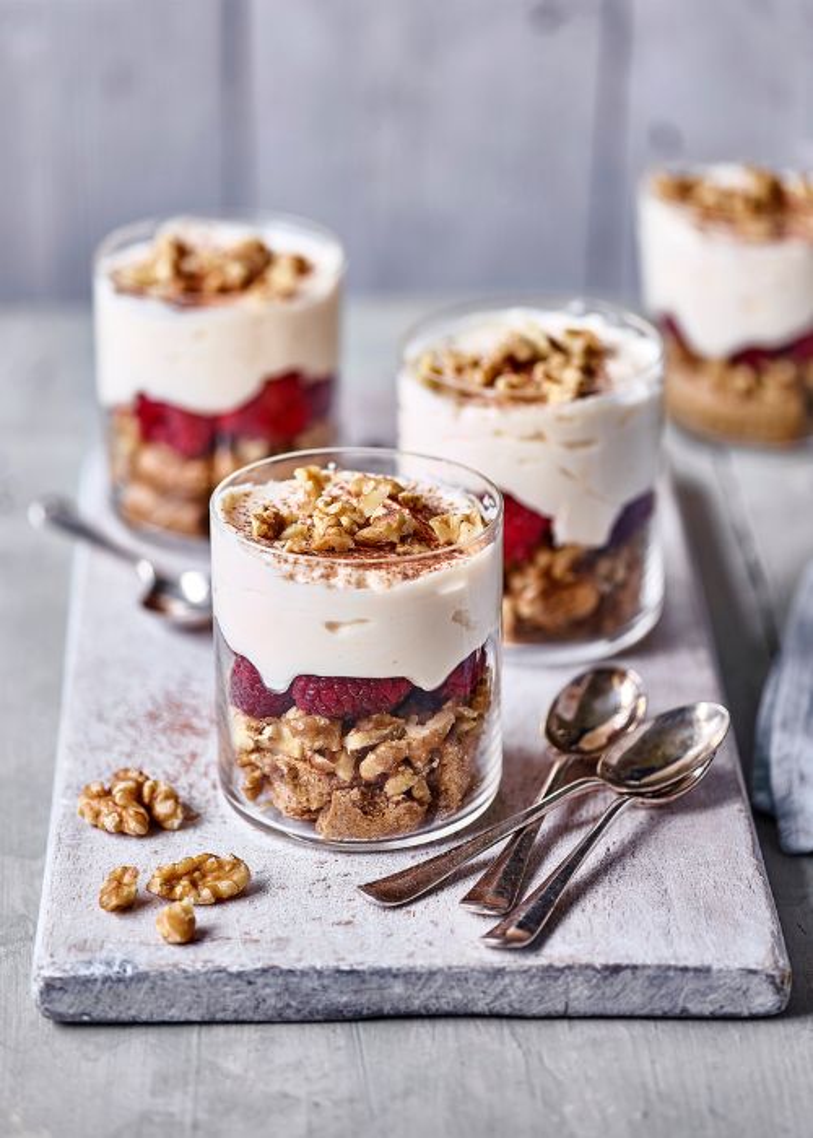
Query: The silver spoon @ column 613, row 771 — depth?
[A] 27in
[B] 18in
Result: A
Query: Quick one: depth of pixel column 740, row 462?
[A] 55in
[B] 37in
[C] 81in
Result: B
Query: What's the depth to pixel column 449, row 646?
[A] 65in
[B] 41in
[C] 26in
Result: C
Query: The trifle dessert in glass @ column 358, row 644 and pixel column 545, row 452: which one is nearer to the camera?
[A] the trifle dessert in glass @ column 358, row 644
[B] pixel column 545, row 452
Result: A
